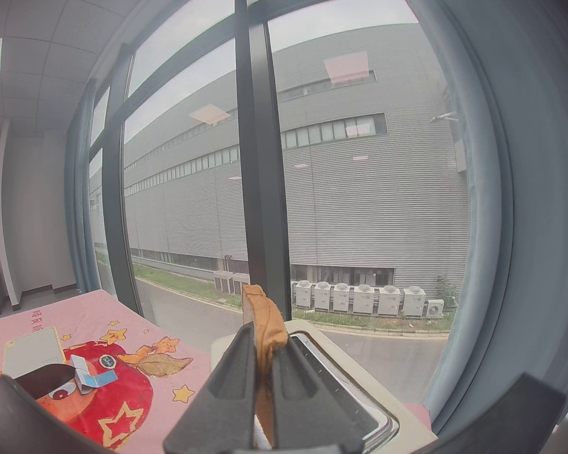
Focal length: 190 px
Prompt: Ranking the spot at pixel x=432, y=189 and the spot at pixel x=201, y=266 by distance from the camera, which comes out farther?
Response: spot at pixel x=201, y=266

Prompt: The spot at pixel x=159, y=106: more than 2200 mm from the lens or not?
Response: no

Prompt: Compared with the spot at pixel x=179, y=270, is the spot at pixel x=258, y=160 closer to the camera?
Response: yes

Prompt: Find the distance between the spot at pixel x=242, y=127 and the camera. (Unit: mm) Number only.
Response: 541

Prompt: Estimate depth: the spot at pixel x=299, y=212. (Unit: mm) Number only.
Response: 609

